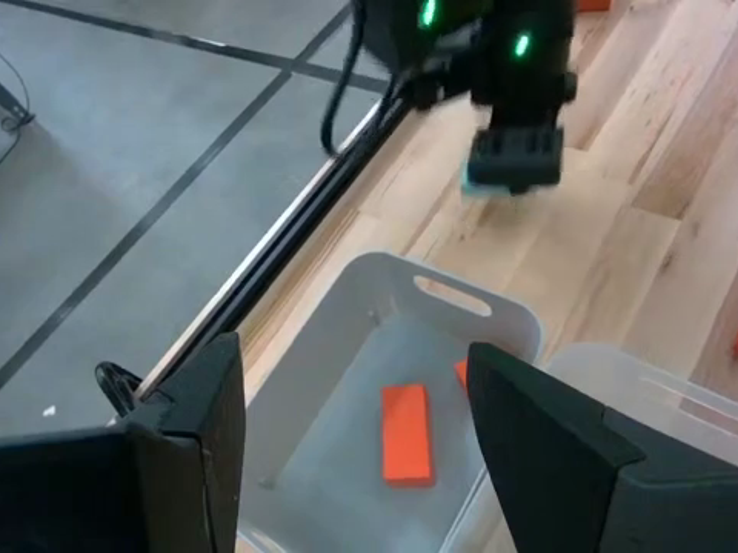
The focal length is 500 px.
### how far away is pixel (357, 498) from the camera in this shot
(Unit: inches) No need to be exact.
13

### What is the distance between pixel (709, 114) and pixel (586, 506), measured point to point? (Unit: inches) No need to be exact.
19

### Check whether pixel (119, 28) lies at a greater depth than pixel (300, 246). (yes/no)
Yes

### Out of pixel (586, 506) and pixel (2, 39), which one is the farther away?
pixel (2, 39)

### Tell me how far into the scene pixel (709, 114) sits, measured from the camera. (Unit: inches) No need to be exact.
17

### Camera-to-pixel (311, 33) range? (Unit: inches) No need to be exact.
90

